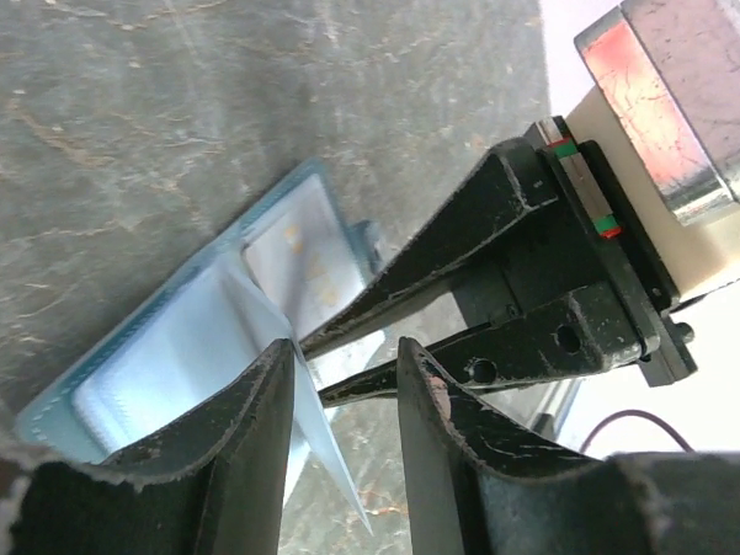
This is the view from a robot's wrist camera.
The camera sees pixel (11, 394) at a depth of 5 in.
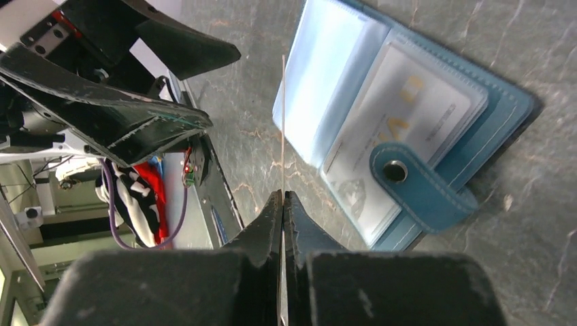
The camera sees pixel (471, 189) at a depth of 5 in.
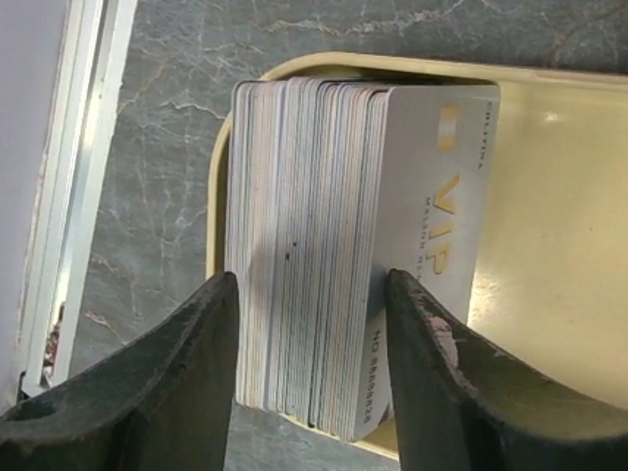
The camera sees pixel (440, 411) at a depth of 3 in.
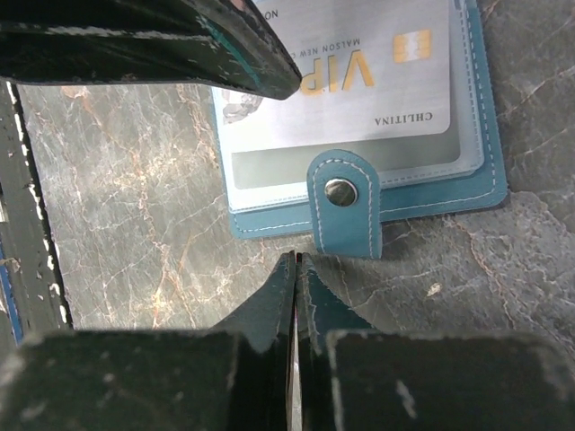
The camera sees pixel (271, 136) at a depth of 6 in.
